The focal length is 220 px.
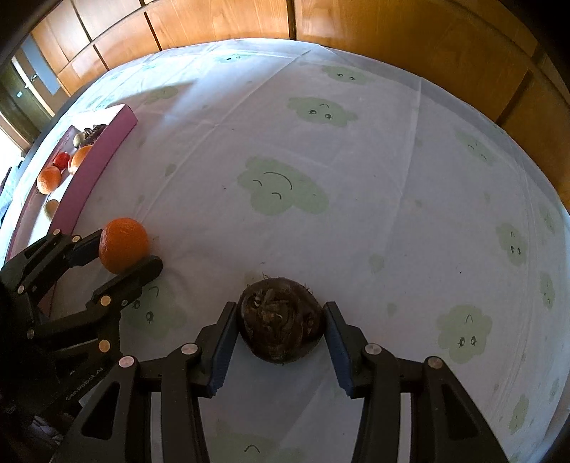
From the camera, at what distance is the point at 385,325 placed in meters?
0.116

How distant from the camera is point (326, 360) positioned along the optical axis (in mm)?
112

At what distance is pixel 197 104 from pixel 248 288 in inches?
8.09

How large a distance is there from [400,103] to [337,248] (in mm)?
192

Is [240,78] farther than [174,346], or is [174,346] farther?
[240,78]

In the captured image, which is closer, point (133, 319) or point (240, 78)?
point (133, 319)

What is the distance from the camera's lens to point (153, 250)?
138 millimetres

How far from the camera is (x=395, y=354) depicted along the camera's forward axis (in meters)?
0.110

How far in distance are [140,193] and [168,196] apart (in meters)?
0.033

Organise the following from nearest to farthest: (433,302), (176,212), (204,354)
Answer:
(204,354) → (433,302) → (176,212)

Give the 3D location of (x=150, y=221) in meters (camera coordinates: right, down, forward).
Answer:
(-0.098, -0.020, 0.145)

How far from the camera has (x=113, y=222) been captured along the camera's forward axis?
0.114 m

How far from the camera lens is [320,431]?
96 millimetres

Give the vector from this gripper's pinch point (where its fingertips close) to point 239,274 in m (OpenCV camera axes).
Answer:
(-0.026, -0.021, 0.001)

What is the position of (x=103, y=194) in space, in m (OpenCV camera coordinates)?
(-0.172, -0.053, 0.157)

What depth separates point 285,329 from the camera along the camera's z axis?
0.096 m

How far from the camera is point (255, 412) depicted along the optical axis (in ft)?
0.337

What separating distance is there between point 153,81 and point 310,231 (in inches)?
13.79

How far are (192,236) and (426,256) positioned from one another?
0.530 ft

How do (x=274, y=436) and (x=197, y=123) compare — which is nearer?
(x=274, y=436)

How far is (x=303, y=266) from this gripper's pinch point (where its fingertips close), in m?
0.028

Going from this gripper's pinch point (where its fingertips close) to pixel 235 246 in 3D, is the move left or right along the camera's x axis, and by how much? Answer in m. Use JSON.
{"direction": "left", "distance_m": 0.030}

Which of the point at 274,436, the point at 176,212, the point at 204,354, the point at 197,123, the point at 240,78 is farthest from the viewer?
the point at 240,78

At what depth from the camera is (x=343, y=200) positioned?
143 mm

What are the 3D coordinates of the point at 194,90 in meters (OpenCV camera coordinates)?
(-0.103, -0.189, 0.197)

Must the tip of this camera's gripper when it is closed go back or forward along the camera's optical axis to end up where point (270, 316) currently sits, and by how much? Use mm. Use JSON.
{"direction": "back", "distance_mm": 31}

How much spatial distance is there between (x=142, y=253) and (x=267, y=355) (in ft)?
0.332
